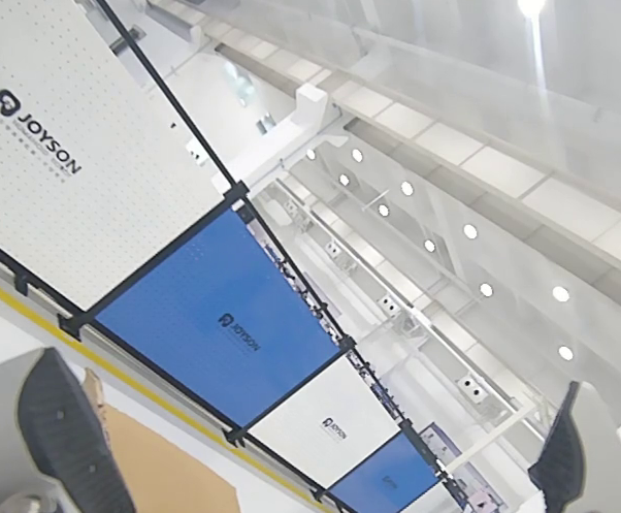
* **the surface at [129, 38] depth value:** 221 cm.
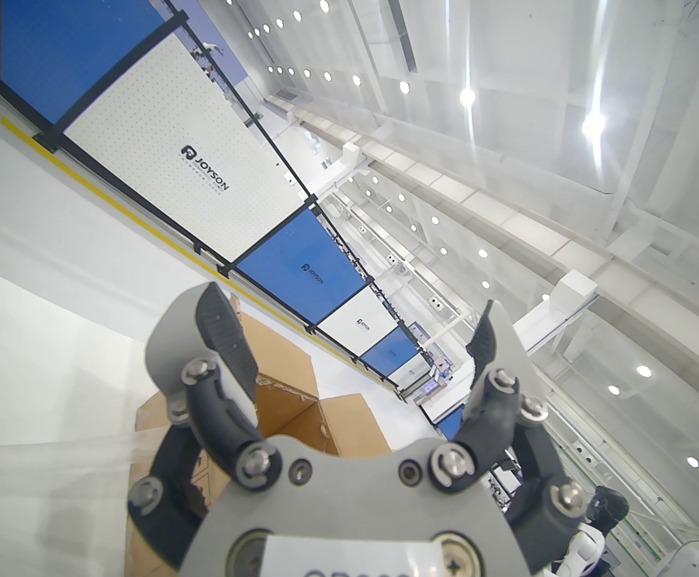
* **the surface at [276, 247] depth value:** 273 cm.
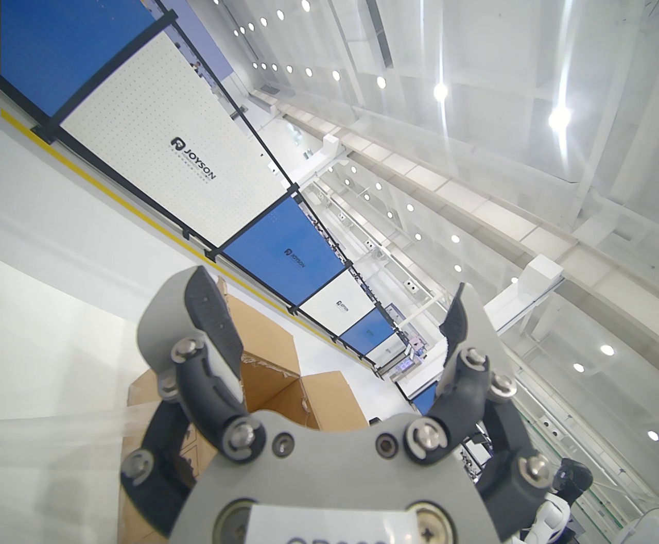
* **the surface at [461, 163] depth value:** 863 cm.
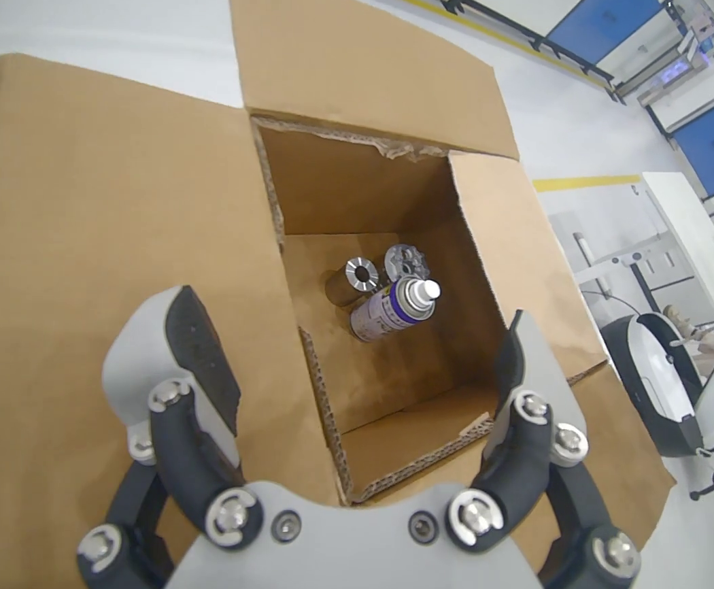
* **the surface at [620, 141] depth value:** 386 cm.
